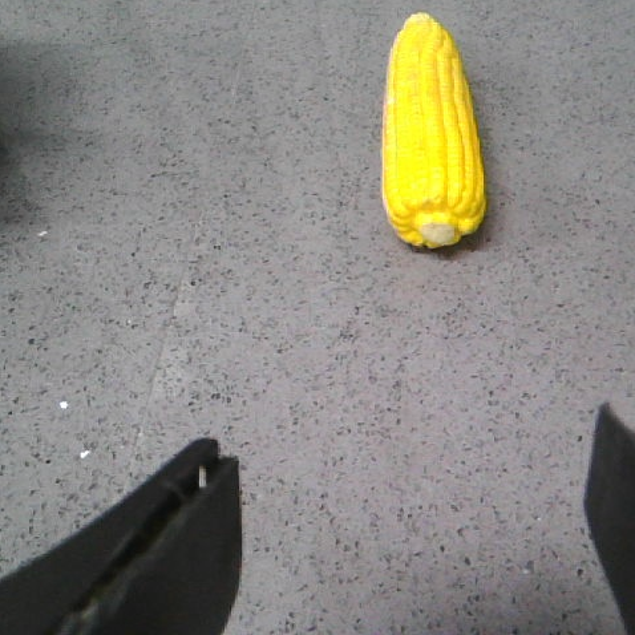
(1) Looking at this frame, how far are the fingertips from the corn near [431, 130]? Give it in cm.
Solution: I estimate 24.2 cm.
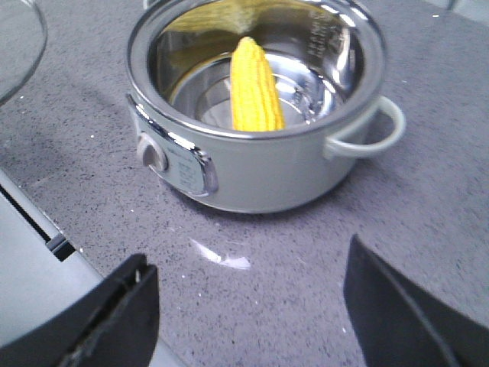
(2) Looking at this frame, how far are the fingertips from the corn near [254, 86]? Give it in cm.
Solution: I estimate 28.4 cm.
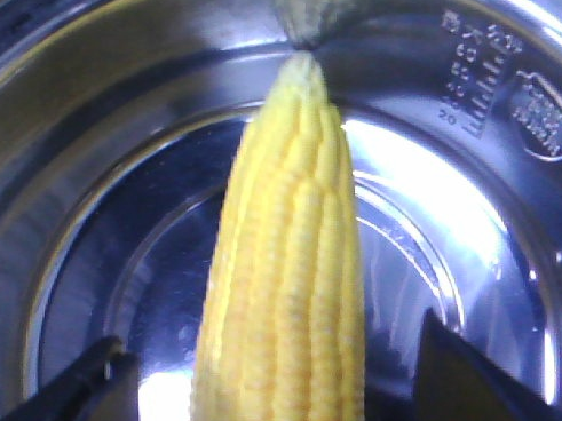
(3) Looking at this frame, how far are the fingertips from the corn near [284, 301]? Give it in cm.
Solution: I estimate 1.7 cm.
